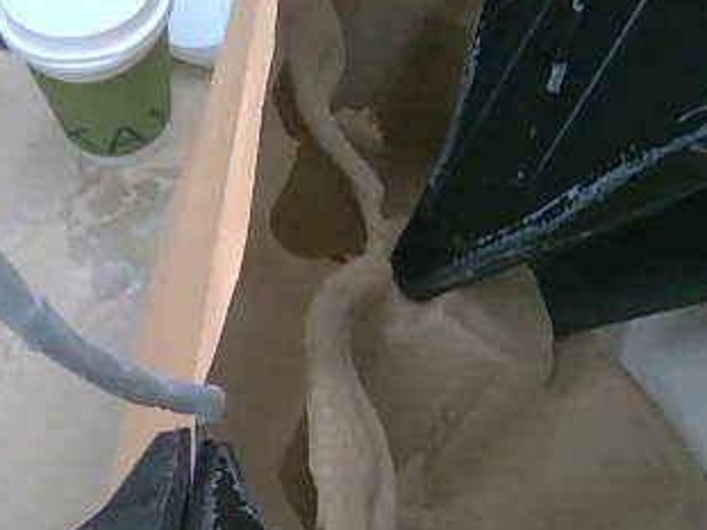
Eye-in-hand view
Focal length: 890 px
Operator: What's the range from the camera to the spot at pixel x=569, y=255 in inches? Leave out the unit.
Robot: 7.6
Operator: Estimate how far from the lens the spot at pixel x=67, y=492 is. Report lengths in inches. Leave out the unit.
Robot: 16.8
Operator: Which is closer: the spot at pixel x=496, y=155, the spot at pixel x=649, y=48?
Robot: spot at pixel x=649, y=48
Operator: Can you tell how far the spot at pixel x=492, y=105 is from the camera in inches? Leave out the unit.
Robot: 6.7
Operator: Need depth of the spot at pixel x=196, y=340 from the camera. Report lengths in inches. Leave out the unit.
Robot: 5.6
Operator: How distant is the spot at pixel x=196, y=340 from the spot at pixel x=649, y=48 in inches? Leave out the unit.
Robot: 3.3
